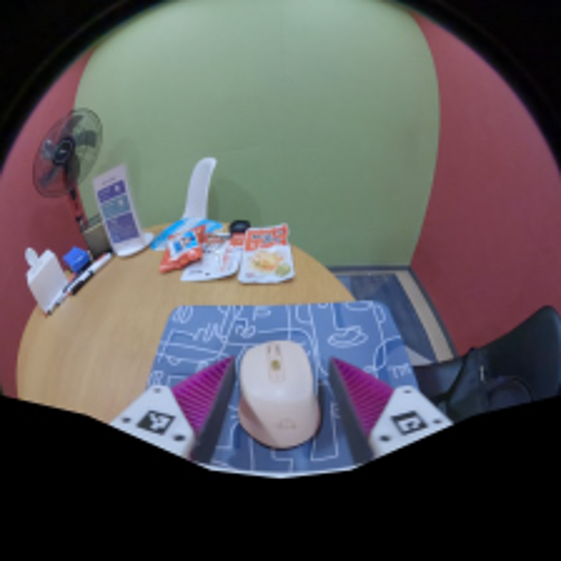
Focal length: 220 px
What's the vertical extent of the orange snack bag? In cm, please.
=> 3.2 centimeters
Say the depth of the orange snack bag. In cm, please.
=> 35.4 centimeters
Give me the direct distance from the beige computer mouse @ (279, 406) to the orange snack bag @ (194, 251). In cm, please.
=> 29.1 centimeters
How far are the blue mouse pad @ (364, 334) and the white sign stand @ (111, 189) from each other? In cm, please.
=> 52.2 centimeters
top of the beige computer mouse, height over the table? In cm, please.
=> 4.2 centimeters
